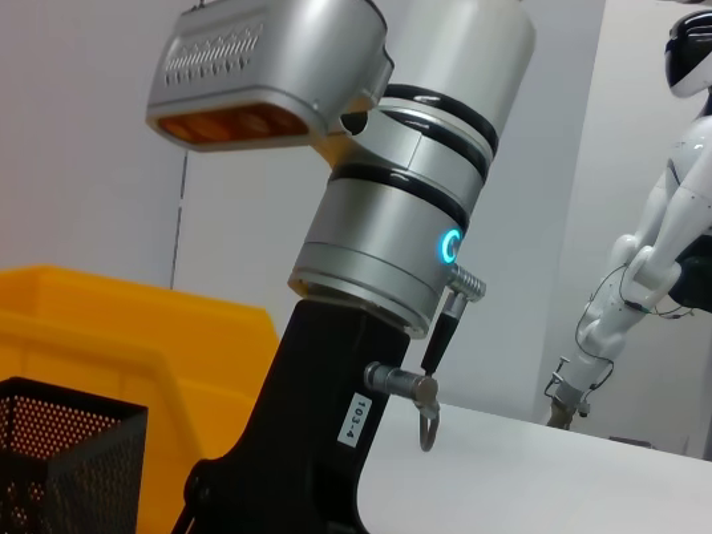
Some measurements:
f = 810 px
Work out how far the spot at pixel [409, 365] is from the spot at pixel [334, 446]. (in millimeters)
~527 millimeters.

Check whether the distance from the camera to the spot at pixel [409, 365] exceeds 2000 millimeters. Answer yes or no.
No.

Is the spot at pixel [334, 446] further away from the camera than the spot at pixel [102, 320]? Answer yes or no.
No.

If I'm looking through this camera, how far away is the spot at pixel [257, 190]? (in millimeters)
~844 millimeters.

